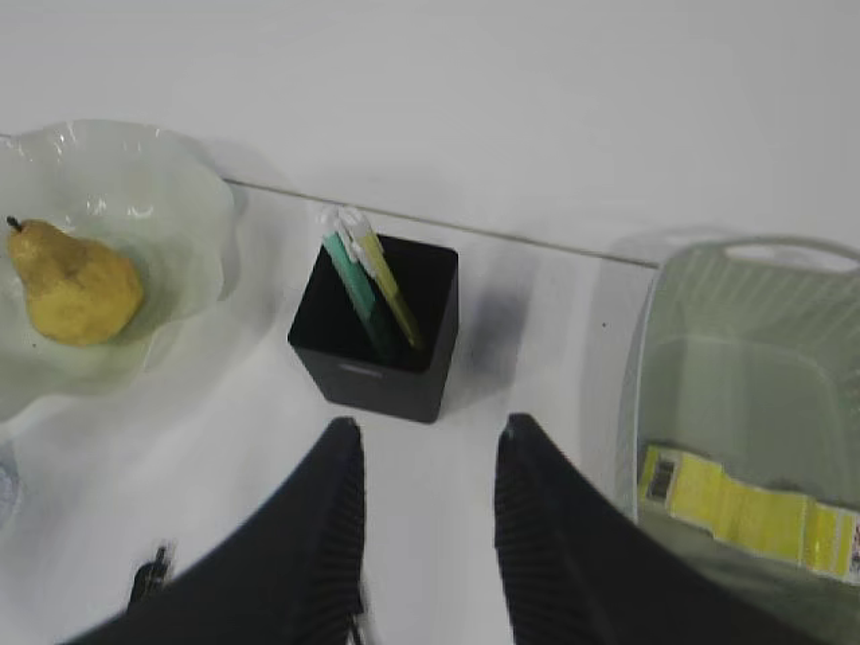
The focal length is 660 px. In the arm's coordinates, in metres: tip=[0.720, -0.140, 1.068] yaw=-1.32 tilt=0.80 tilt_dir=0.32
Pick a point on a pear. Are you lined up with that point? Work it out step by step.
Pear: pixel (85, 289)
Where the gripper would land if it went straight down: (453, 515)
Error right in the image ≈ -0.220 m
Error up in the image ≈ 0.132 m
Image right, in the arm's axes = (cos(yaw), sin(yaw)) = (cos(-1.32), sin(-1.32)) = (0.248, -0.969)
Image up, in the arm's axes = (-sin(yaw), cos(yaw)) = (0.969, 0.248)
Move = error right × image right + error up × image up = -0.220 × (0.248, -0.969) + 0.132 × (0.969, 0.248) = (0.073, 0.246) m
New position = tip + move = (0.720, -0.140) + (0.073, 0.246) = (0.793, 0.106) m
Distance to move = √(0.073² + 0.246²) = 0.257 m
Lined up (within 0.02 m)? 0.257 ≥ 0.02, so no
